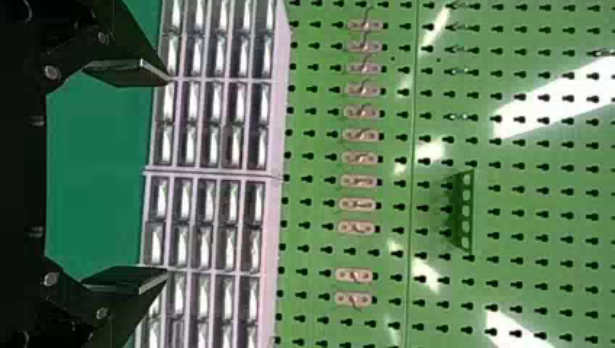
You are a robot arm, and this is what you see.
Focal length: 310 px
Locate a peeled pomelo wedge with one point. not visible
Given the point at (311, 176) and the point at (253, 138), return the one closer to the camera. the point at (253, 138)
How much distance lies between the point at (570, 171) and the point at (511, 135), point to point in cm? 14.8cm
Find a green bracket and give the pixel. (466, 210)
